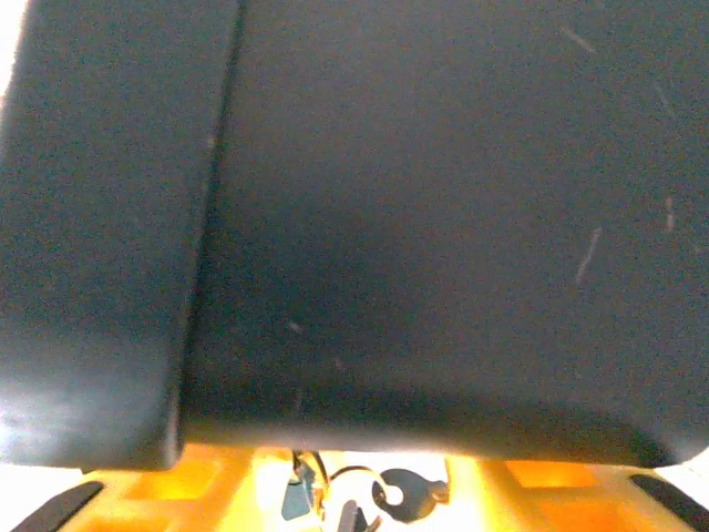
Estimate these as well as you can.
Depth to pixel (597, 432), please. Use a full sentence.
Measured from the camera, pixel (597, 432) is 2.4 inches away.

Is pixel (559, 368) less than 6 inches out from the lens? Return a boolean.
True

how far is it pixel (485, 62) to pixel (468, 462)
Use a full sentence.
Taking depth into account, pixel (485, 62) and pixel (468, 462) are 2.4 inches apart.

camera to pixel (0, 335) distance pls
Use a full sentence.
The distance from the camera to pixel (0, 335) is 2.1 inches.

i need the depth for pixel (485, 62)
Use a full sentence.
The estimated depth of pixel (485, 62) from the camera is 2.4 inches.

